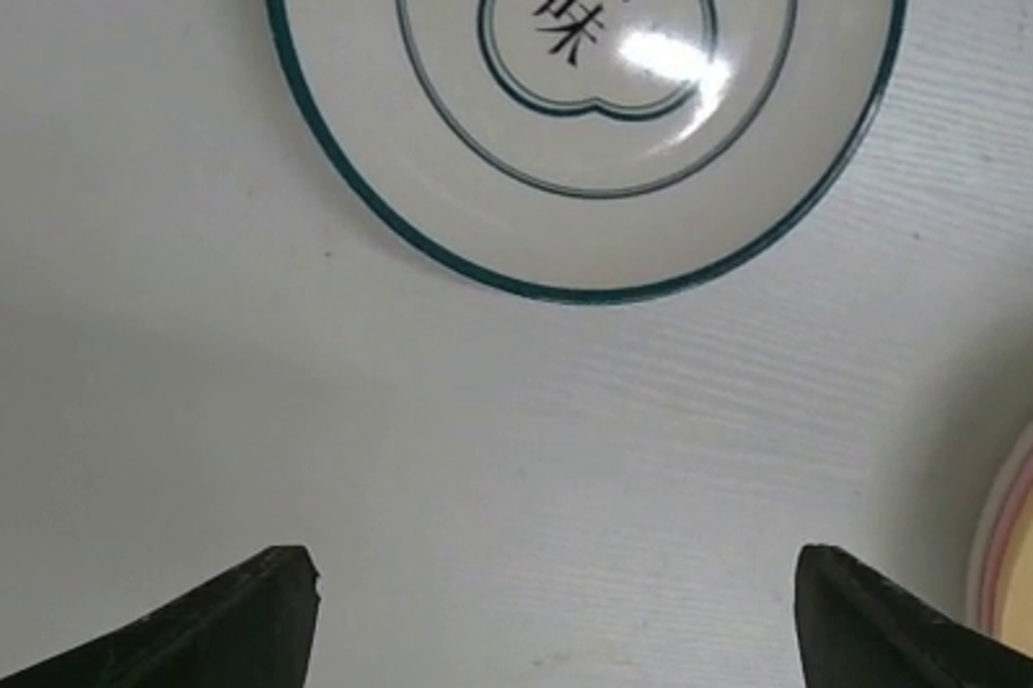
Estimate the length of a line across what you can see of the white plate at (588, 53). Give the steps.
Actual size ≈ 17.5 cm
Edges: (283, 62), (891, 62)
Apparent size = 891 − 283 = 608 px
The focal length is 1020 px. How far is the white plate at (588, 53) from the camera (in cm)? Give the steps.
Distance = focal length × actual size ÷ apparent size = 1020 × 17.5 ÷ 608 = 29.4 cm
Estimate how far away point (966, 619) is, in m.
0.386
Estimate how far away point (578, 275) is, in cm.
30.7
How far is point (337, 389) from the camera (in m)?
0.321
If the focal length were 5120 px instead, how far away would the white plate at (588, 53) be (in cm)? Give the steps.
Distance = focal length × actual size ÷ apparent size = 5120 × 17.5 ÷ 608 = 147.4 cm
